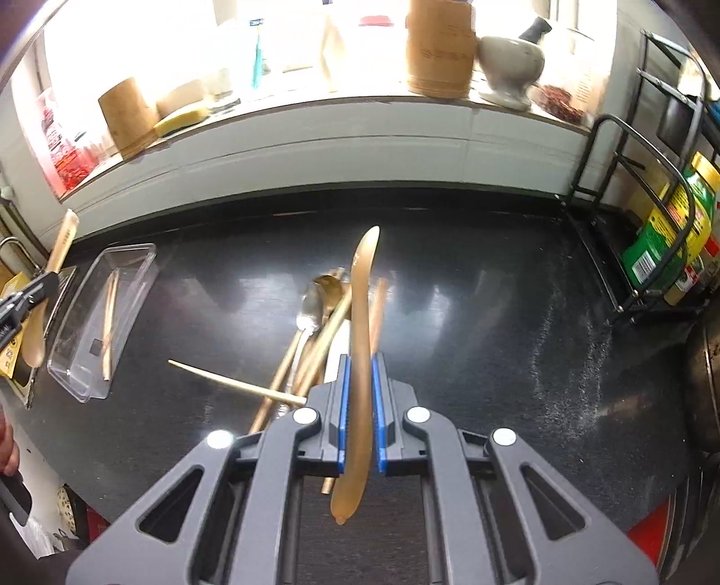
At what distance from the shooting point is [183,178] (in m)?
0.360

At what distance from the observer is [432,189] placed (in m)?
0.375

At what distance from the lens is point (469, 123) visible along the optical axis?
0.970 feet

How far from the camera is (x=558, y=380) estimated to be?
238 millimetres

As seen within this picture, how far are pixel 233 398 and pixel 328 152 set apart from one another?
33.2 cm

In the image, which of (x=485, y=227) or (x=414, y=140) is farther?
(x=485, y=227)

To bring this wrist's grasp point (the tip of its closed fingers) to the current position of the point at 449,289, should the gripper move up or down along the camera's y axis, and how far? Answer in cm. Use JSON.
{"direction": "up", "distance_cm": 4.4}

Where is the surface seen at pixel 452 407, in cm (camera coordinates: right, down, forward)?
(8.5, 10.6, 23.7)

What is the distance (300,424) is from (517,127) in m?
0.418

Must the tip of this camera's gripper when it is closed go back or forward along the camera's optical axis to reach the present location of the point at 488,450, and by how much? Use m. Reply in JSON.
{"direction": "back", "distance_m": 0.069}

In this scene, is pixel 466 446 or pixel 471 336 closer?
pixel 466 446

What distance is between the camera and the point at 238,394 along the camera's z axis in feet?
0.835

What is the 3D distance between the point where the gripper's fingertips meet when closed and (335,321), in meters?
0.153

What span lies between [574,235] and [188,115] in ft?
2.064

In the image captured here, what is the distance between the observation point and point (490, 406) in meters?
0.234

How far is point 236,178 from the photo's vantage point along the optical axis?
0.373 m

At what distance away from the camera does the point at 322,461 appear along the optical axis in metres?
0.061

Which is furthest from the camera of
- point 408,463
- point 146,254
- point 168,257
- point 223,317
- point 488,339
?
point 168,257

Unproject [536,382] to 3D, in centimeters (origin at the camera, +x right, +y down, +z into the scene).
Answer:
(18.5, 9.2, 24.0)

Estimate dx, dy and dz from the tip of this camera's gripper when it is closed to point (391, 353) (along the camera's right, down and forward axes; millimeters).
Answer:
(29, 21, 145)

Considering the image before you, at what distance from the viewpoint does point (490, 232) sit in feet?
1.208

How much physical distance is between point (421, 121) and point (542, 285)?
0.268 m

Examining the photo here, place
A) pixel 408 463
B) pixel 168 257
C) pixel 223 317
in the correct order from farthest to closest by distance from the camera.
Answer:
pixel 168 257
pixel 223 317
pixel 408 463

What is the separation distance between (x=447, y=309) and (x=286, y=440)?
263 millimetres

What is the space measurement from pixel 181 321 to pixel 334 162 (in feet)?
0.996

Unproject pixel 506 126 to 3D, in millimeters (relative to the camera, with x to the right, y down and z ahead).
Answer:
(198, -233, 290)

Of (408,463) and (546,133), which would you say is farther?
(546,133)
